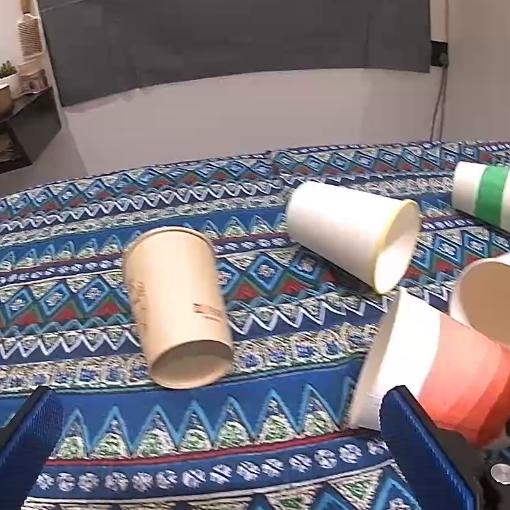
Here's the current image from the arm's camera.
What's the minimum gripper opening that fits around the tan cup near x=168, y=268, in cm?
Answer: roughly 5.4 centimeters
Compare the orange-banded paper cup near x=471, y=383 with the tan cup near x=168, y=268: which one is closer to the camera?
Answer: Closer: the orange-banded paper cup
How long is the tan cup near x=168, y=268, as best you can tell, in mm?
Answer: Around 105 millimeters long.
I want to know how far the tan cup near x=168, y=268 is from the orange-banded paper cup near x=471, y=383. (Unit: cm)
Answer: ~18.1 centimeters
